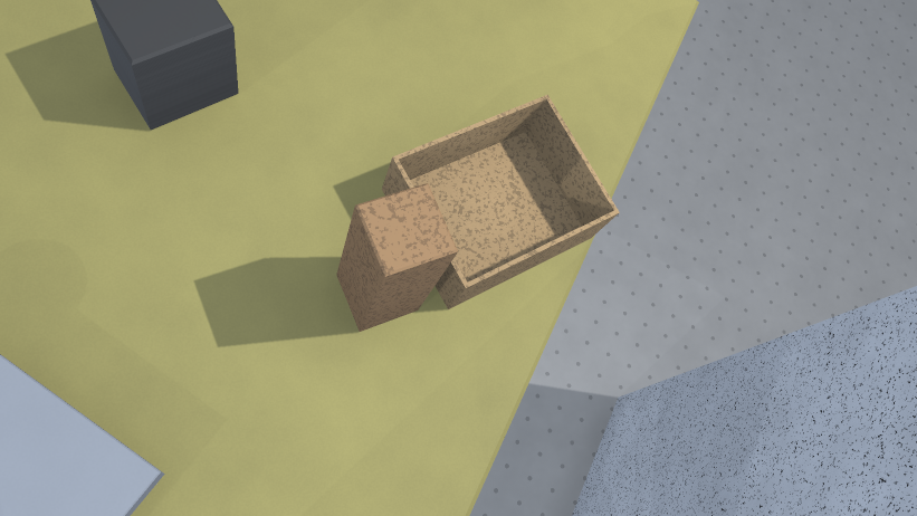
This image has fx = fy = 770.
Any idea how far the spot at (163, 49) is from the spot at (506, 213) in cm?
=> 15.1
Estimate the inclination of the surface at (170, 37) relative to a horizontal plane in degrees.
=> 0
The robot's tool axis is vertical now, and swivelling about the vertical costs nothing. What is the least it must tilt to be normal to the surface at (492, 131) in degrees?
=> 90
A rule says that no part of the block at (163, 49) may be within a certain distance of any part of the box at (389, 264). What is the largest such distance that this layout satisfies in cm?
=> 9.0
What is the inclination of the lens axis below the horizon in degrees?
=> 67
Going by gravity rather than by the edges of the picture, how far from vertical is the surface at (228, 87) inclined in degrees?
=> 0
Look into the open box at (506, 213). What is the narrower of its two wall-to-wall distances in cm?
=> 5.6
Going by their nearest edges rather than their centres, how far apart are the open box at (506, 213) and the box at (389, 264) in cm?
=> 0.9
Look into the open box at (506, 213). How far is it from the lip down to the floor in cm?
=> 2.9
